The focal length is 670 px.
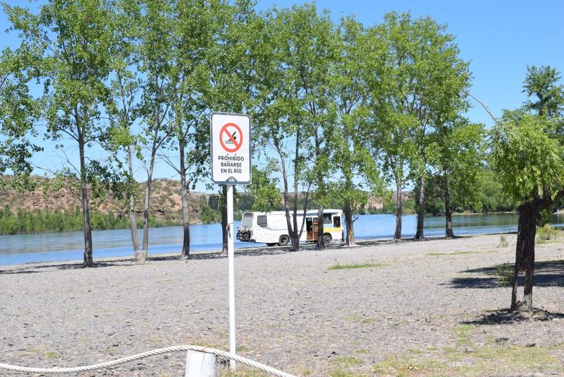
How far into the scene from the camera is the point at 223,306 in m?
14.7

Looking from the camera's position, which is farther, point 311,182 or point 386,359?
point 311,182

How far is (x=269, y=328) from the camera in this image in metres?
11.4

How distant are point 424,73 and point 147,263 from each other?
77.0 ft

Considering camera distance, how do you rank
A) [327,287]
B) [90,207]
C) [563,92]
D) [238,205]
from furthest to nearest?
[563,92]
[238,205]
[90,207]
[327,287]

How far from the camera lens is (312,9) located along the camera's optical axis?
40.4 metres

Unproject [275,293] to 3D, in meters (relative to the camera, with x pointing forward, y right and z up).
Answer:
(17.17, -0.16, -2.66)

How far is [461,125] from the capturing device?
48.4 meters

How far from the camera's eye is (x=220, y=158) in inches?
313

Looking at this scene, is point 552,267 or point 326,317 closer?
point 326,317

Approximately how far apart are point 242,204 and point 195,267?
11797 millimetres

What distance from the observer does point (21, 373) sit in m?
8.29

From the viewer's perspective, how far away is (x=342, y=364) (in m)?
8.15

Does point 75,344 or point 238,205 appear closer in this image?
point 75,344

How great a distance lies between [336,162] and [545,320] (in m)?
30.9

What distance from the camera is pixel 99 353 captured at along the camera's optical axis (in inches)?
375

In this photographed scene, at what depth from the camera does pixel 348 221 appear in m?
45.6

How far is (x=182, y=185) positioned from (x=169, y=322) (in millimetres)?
25329

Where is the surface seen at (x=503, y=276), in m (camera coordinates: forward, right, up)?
(15.82, 5.20, -2.07)

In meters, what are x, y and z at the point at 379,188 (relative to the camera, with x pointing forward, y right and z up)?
(42.00, 6.05, 0.02)

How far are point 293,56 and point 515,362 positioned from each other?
34174 millimetres

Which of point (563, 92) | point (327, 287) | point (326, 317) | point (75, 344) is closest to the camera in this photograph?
point (75, 344)

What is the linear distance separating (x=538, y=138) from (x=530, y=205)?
1.11m
